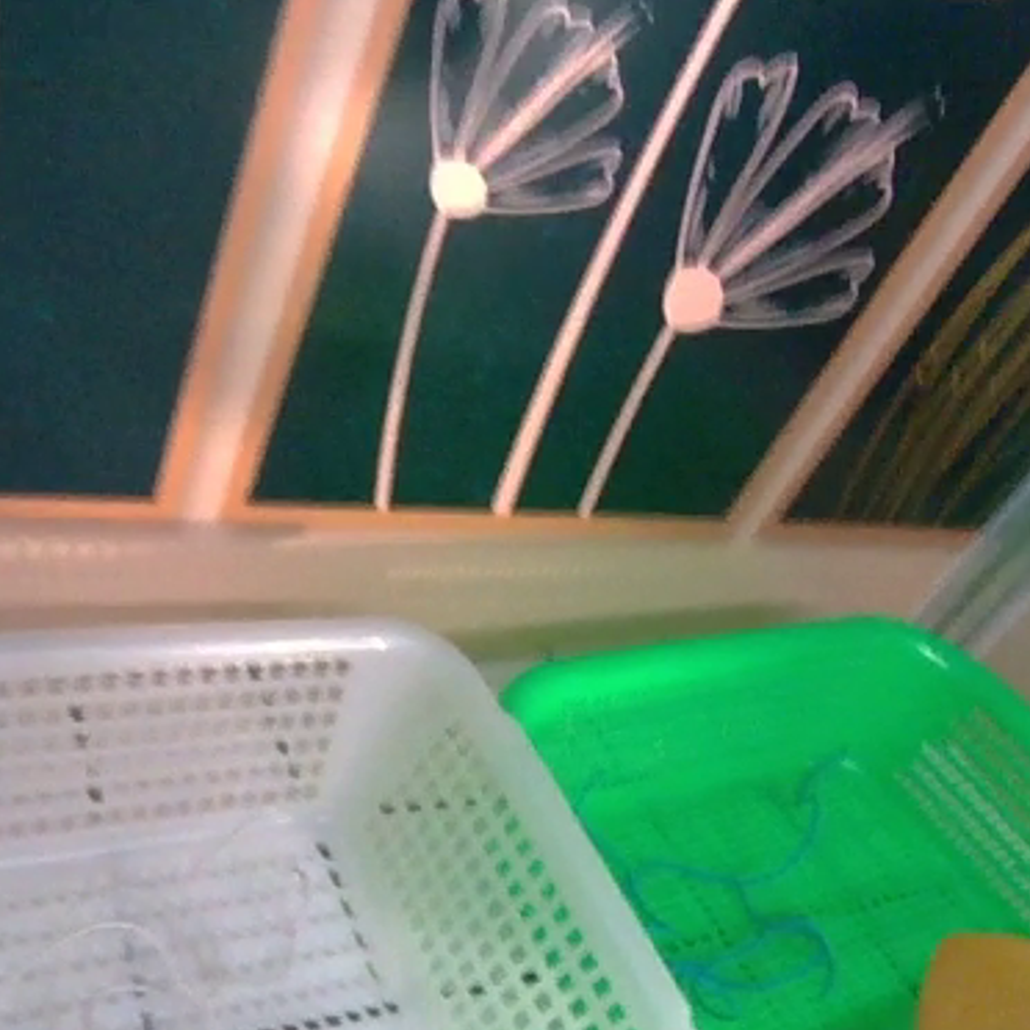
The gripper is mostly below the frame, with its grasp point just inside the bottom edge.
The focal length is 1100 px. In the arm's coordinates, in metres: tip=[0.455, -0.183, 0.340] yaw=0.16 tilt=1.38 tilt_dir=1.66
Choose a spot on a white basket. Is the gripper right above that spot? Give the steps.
White basket: at (233, 942)
Spot straight below the gripper: below the image
Gap right in the image ≈ 0.052 m
Gap up in the image ≈ 0.222 m
Image right, in the arm's axes = (cos(yaw), sin(yaw)) = (cos(0.16), sin(0.16)) = (0.987, 0.159)
Image up, in the arm's axes = (-sin(yaw), cos(yaw)) = (-0.159, 0.987)
Move = gap right · image right + gap up · image up = 0.052 · (0.987, 0.159) + 0.222 · (-0.159, 0.987) = (0.016, 0.227) m
New position = tip + move = (0.455, -0.183) + (0.016, 0.227) = (0.471, 0.044) m
Length of the move = √(0.016² + 0.227²) = 0.228 m
Lined up (within 0.02 m)? 0.228 ≥ 0.02, so no
